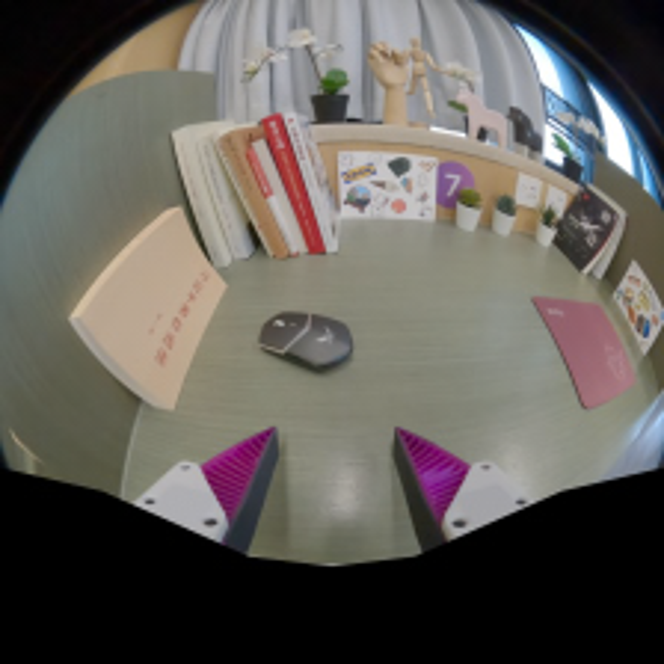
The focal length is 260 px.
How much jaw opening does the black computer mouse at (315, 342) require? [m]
0.056 m
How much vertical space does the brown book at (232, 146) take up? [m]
0.220 m
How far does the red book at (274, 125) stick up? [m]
0.228 m
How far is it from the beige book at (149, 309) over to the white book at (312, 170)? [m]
0.285 m
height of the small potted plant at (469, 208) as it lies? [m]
0.085 m
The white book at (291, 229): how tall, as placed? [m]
0.195 m
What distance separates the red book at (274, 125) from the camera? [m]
0.261 m
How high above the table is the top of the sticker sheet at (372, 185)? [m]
0.138 m
